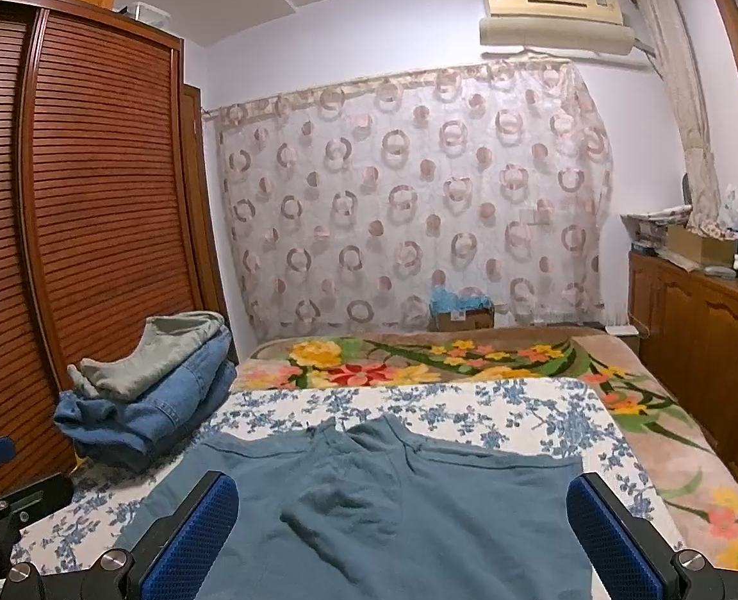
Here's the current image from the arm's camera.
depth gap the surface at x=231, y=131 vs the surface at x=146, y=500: 1.99 meters
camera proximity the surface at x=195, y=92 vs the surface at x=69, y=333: the surface at x=69, y=333
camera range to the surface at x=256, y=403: 0.47 meters
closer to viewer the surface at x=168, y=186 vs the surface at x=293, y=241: the surface at x=168, y=186
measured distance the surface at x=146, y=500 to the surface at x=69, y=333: 0.83 meters
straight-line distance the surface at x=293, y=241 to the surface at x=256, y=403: 1.93 meters
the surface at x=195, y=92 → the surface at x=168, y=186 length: 1.10 meters
